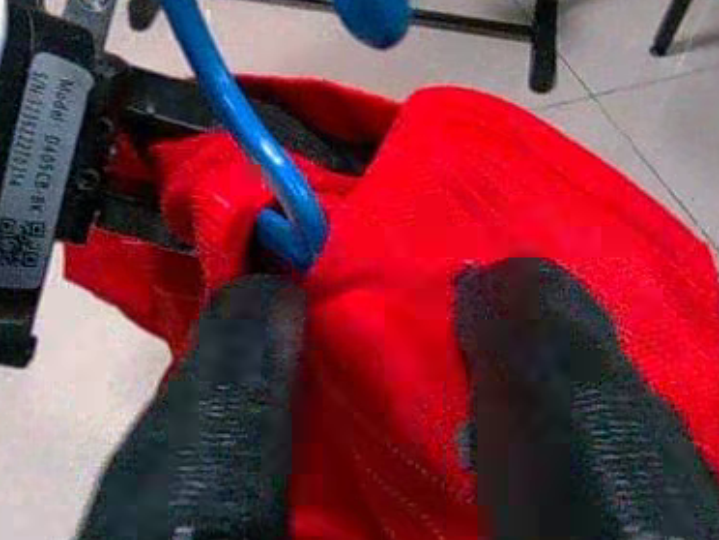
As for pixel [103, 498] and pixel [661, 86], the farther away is pixel [661, 86].
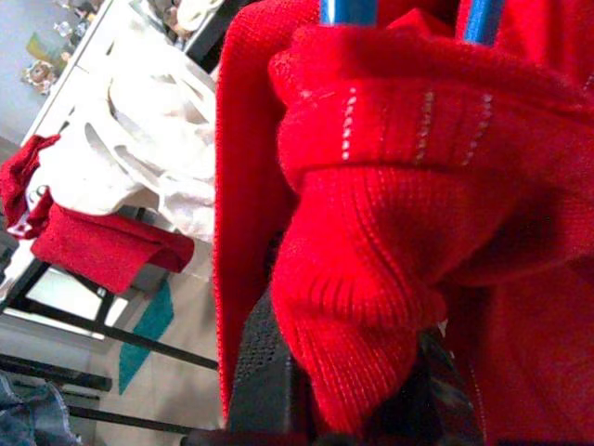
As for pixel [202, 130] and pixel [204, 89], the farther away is pixel [202, 130].
